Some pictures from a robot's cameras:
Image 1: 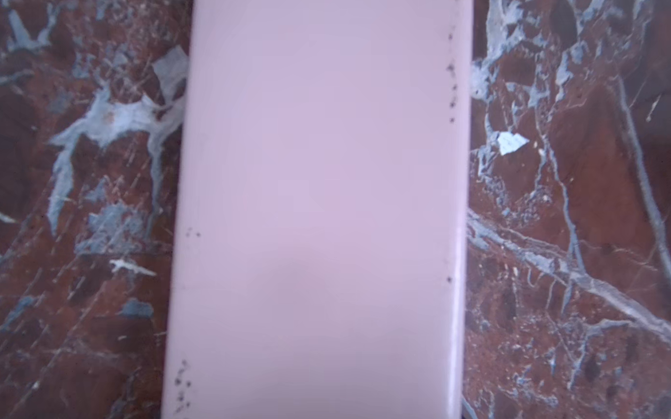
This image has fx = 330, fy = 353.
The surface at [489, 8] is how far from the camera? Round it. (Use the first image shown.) 16 cm
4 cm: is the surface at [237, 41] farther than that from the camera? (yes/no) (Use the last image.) yes
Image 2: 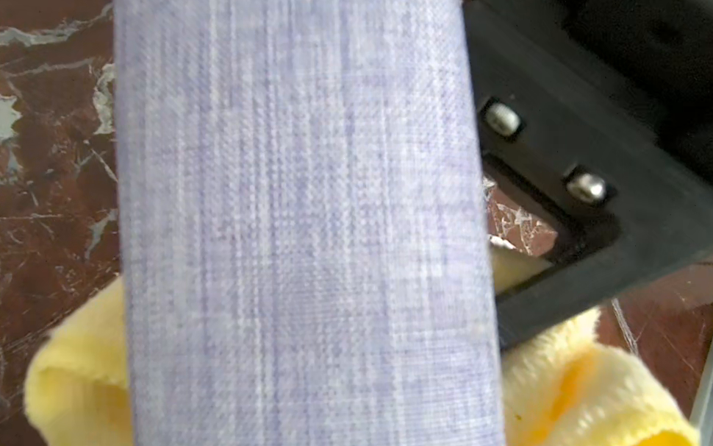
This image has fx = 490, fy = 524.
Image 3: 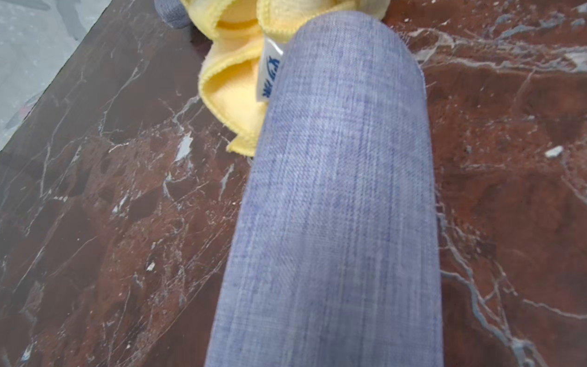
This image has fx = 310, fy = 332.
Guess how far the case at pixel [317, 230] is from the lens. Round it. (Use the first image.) 8 cm
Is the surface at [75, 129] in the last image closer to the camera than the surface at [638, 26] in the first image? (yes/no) no
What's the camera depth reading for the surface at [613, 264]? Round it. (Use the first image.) 17 cm
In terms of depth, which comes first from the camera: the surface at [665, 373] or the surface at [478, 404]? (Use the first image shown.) the surface at [478, 404]
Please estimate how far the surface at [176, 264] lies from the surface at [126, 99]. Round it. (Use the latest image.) 20 cm
